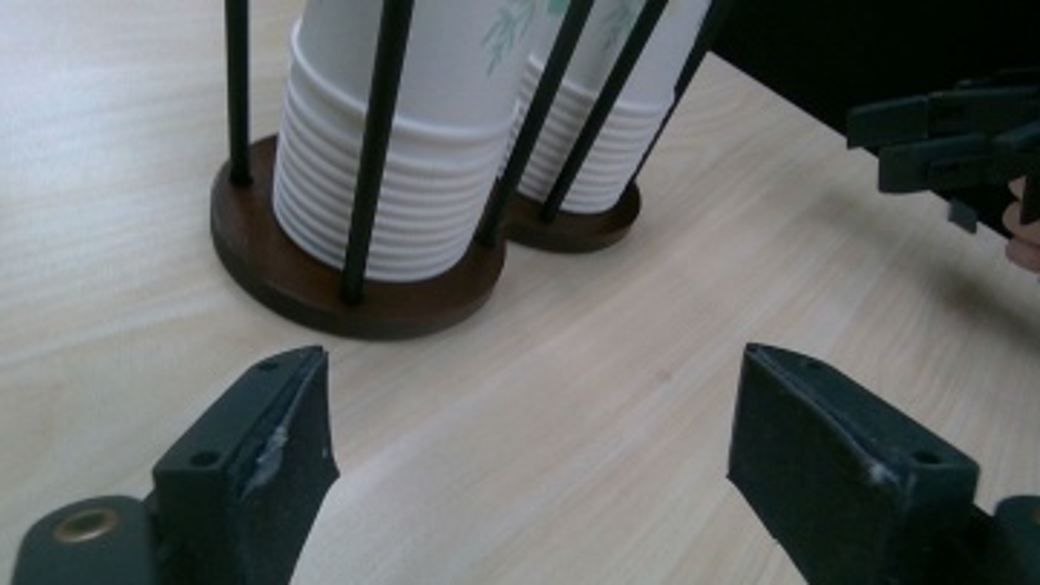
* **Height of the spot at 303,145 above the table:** 4.6 centimetres.
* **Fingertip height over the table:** 7.2 centimetres.
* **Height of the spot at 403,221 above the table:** 3.7 centimetres.
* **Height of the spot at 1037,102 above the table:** 10.3 centimetres.
